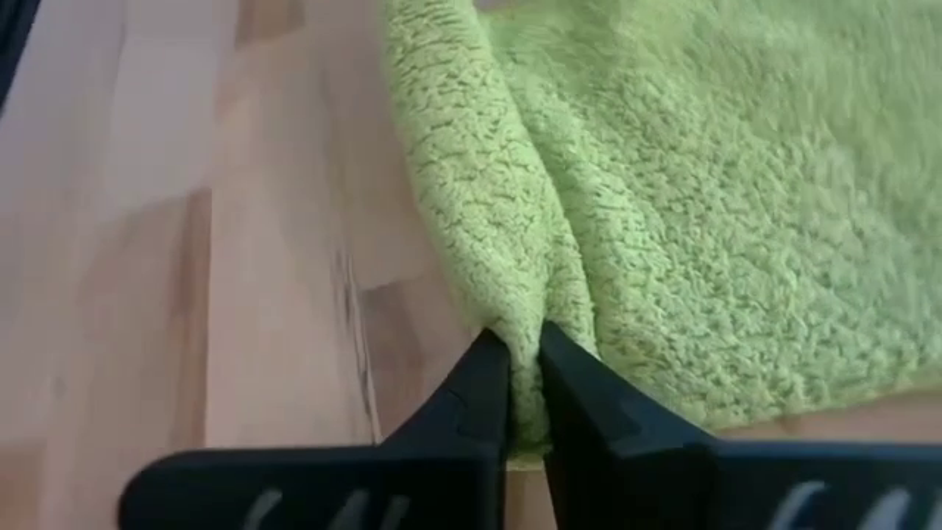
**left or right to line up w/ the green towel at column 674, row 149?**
It's right for the green towel at column 674, row 149.

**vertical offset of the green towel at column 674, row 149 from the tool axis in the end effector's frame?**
Go 3.9 cm up.

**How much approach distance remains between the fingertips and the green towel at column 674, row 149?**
4.4 cm or so.

